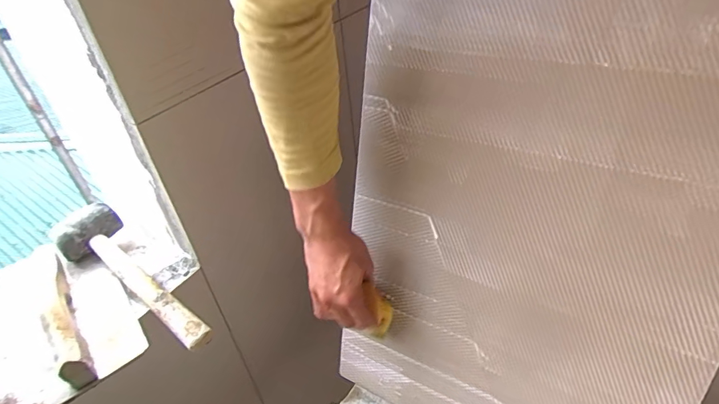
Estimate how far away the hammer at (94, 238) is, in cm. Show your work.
Edges: (74, 210), (189, 349)
True size parallel to the image plane ≈ 25.9 cm
Size in pixels = √((189 − 74)² + (349 − 210)²) = 180 px
Focal length ≈ 430 px
Depth = focal length × true size / size in pixels = 430 × 25.9 / 180 = 61.9 cm
